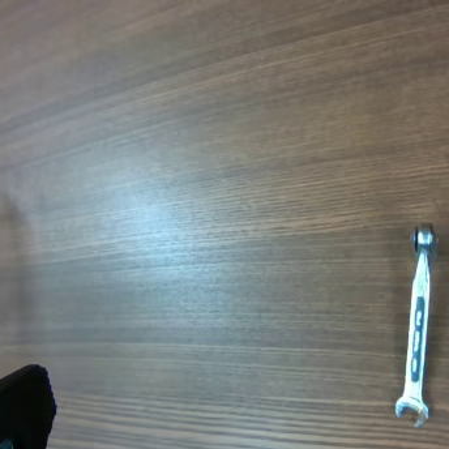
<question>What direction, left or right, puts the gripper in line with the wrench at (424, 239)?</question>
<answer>right</answer>
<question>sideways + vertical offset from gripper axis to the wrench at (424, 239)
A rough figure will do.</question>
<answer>10 cm right / 4 cm down</answer>
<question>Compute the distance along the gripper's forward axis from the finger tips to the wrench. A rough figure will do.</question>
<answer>16 cm</answer>
